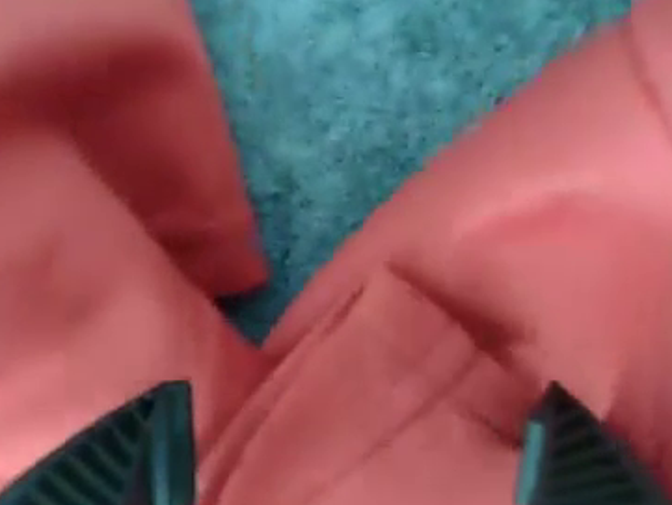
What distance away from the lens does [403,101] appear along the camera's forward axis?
0.16 metres

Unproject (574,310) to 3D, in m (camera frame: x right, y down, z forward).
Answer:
(0.034, 0.008, 0.128)

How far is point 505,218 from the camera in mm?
120

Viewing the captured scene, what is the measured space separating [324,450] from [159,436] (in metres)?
0.03

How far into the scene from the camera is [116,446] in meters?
0.11

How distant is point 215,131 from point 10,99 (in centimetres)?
3.8

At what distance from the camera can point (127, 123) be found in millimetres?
145

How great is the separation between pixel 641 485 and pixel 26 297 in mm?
91

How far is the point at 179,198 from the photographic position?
154 mm

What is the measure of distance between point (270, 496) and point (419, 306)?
0.04 m

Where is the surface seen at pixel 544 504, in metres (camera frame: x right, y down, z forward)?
(0.024, 0.029, 0.103)

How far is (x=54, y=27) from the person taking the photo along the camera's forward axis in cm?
12.9

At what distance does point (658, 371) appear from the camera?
127mm

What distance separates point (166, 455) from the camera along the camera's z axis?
4.56 inches

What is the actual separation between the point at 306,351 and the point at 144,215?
0.04 meters

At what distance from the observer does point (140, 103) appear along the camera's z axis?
14.4cm

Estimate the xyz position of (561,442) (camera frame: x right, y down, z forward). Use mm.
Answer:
(29, 24, 114)

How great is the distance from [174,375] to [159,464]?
24 millimetres
